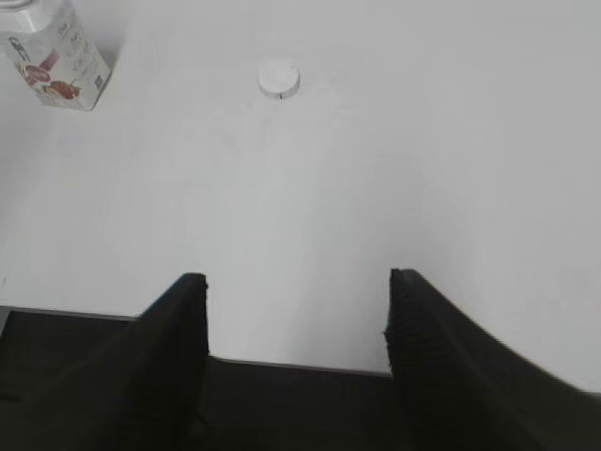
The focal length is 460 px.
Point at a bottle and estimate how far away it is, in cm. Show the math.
Location: (61, 65)
Opposite edges: (18, 70), (83, 32)
Span in the image = sqrt((83 - 18)**2 + (70 - 32)**2) = 75 px
Actual span ~ 6.4 cm
Depth = focal length * actual span / span in the image = 460 * 6.4 / 75 = 39.3 cm
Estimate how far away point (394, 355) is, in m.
0.114
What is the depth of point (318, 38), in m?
0.476
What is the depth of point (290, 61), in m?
0.463
